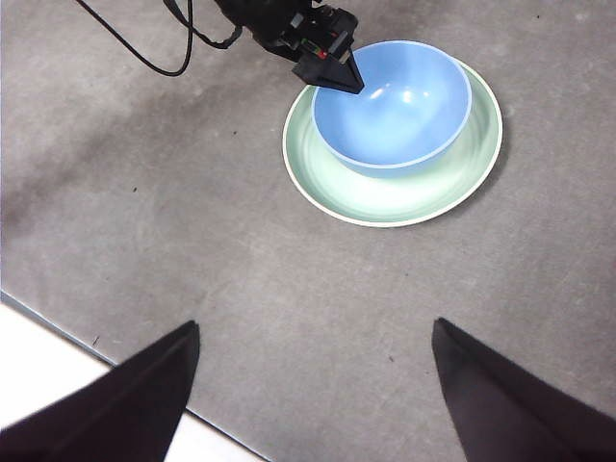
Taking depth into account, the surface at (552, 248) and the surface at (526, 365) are 9.8 cm apart.
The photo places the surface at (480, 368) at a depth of 9.2 cm.
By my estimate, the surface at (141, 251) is 43.0 cm from the camera.
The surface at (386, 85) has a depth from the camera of 43.1 cm.
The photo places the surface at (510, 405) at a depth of 8.2 cm.
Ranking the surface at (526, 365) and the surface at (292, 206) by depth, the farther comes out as the surface at (292, 206).
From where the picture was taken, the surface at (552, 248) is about 35.6 cm away.
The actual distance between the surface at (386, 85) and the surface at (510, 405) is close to 39.3 cm.
